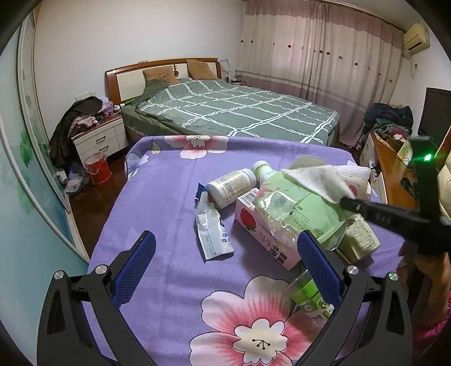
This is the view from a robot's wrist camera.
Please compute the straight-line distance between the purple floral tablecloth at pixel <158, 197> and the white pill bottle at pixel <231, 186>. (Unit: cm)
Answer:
13.9 centimetres
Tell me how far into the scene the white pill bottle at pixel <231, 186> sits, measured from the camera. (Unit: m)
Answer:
0.278 metres
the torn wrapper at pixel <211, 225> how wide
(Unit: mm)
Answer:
39 millimetres
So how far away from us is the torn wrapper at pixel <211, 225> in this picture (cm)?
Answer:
25.2 centimetres
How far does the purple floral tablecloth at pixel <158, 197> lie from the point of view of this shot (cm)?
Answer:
30.7 centimetres
